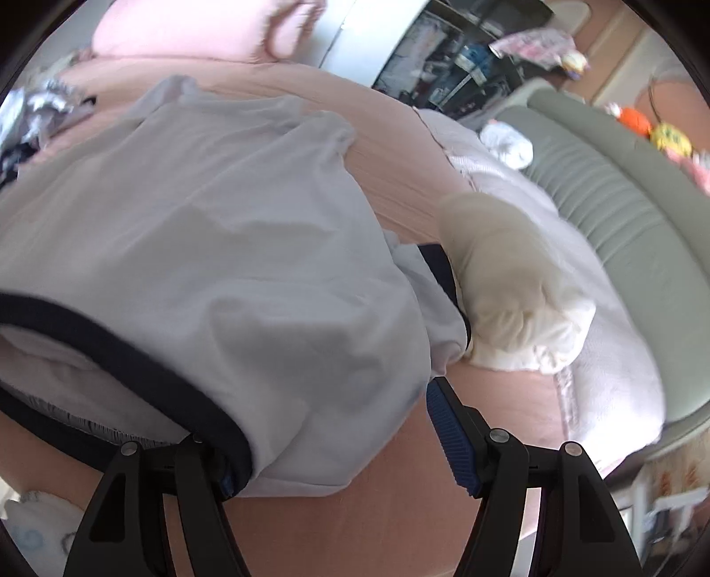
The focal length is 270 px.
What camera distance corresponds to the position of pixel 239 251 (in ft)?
0.455

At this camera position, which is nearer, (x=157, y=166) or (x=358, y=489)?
(x=358, y=489)

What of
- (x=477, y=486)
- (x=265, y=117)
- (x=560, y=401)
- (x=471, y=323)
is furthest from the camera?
(x=265, y=117)

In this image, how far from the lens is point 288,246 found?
15.7cm

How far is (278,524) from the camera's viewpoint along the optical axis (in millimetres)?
92

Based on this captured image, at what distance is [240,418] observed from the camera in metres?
0.086

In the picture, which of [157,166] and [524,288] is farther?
[157,166]

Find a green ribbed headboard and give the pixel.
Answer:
[621, 191]

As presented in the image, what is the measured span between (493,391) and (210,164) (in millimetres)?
303

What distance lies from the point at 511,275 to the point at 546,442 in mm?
168

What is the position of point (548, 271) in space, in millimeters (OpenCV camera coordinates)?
(122, -23, 140)

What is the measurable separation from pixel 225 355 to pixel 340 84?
99.8cm

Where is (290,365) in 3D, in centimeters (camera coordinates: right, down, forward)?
(-2.7, 2.3, 10.9)

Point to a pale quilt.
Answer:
(599,311)

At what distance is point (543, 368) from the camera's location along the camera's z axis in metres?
0.205

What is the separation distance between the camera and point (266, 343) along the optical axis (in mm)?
105

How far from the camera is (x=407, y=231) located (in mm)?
270

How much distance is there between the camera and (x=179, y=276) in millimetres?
112

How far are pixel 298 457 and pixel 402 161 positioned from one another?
1.483ft
